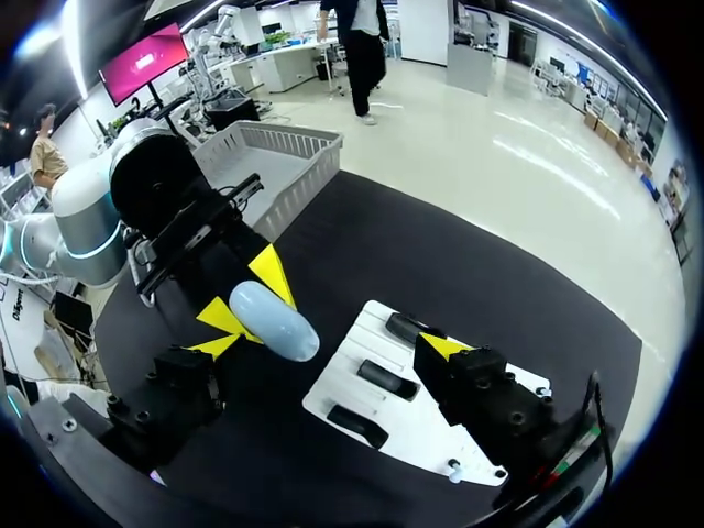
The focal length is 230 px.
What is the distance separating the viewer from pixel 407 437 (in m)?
0.191

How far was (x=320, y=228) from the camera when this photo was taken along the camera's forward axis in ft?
1.171

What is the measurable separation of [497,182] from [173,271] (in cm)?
191.4

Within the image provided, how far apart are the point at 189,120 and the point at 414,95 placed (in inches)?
101.17

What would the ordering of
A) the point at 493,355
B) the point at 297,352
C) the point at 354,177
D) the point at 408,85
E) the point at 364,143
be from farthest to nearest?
the point at 408,85, the point at 364,143, the point at 354,177, the point at 297,352, the point at 493,355

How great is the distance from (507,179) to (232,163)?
6.096 ft

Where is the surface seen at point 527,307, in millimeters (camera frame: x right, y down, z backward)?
(265, 71, -242)

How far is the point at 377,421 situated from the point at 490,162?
6.658 ft

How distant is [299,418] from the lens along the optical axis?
220 mm

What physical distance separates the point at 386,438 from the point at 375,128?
87.78 inches

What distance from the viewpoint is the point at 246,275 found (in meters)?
0.138

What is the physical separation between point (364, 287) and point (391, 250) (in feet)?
0.220

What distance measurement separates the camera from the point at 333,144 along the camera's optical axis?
35.3 cm

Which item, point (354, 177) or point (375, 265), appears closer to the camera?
point (375, 265)

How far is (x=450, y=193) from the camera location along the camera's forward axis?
1.387 m

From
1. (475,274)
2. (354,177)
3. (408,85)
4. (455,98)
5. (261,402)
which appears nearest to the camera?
(261,402)

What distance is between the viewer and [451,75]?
95.55 inches

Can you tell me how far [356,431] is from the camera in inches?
7.50

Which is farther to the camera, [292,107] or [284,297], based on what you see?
[292,107]

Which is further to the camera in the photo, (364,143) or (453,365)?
(364,143)

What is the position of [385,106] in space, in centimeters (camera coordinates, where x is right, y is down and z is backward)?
(52.1, -168.2, -216.6)

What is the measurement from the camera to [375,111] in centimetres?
210.4

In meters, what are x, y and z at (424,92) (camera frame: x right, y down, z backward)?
(1.122, -2.161, -2.354)
